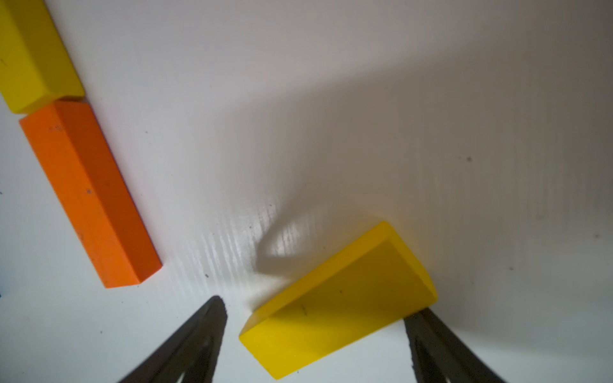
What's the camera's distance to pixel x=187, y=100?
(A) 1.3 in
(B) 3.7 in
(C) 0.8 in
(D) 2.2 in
(B) 3.7 in
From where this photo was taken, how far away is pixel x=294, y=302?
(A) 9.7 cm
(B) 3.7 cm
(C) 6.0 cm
(A) 9.7 cm
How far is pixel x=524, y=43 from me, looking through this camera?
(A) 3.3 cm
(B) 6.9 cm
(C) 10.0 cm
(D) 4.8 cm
(B) 6.9 cm
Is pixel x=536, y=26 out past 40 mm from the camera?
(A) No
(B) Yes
(B) Yes
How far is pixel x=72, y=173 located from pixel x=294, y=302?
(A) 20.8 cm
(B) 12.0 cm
(B) 12.0 cm
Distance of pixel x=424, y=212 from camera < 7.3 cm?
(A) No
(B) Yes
(A) No
